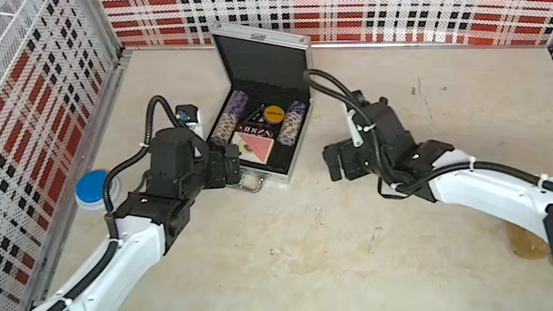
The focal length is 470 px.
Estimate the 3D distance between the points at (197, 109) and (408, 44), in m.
0.693
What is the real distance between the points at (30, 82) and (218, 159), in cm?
45.0
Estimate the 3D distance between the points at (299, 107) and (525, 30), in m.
0.651
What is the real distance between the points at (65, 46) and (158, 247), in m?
0.669
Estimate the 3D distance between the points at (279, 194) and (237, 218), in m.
0.096
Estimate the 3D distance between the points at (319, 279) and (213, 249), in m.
0.214
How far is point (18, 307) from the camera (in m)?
0.868
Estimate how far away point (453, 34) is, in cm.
126.3
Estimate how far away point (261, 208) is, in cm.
95.6
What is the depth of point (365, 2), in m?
1.192
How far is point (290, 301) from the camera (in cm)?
83.2
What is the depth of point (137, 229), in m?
0.573
